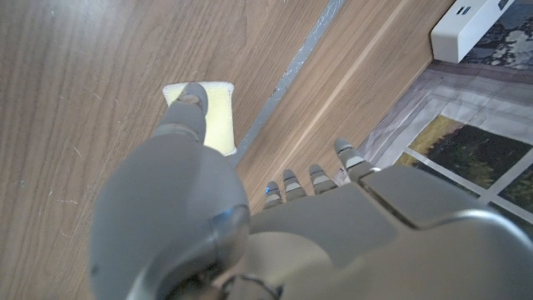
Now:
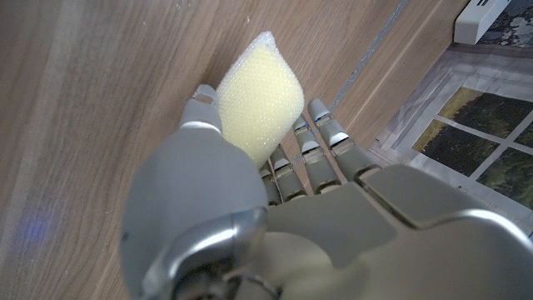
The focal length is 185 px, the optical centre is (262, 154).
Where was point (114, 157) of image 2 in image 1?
out of view
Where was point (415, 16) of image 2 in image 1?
[361, 23]
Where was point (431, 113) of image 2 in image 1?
[402, 145]
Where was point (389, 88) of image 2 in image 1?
[344, 111]
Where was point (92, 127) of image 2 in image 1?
out of view
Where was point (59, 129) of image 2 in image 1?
out of view
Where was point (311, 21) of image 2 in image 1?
[176, 20]
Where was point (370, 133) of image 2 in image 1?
[328, 162]
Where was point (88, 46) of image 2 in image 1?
out of view
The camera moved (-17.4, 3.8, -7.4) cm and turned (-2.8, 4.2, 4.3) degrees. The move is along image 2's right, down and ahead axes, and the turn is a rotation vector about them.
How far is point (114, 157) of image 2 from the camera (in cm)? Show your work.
In image 1: out of view, so can't triangulate
Depth ≈ 21.3 cm
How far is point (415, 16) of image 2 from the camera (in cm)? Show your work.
In image 1: (361, 23)
Lens distortion: small, but non-square pixels can throw off triangulation
Depth ≈ 34.7 cm
